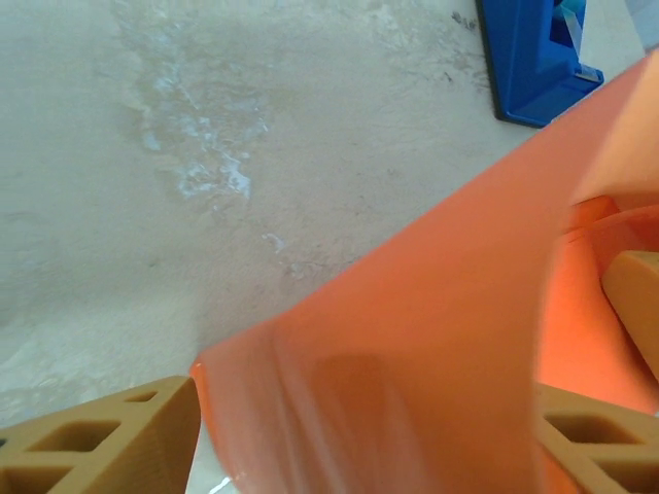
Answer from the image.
Question: Estimate the distance that separates pixel (x=227, y=92) and pixel (x=101, y=89). Report lengths in mm. Leave out the unit.
Answer: 72

Question: Distance of pixel (x=462, y=138) from camera < 500 mm? Reply YES or NO.
Answer: YES

Question: Could you check which is nearer to the camera, pixel (x=103, y=163) or pixel (x=227, y=92)?
Answer: pixel (x=103, y=163)

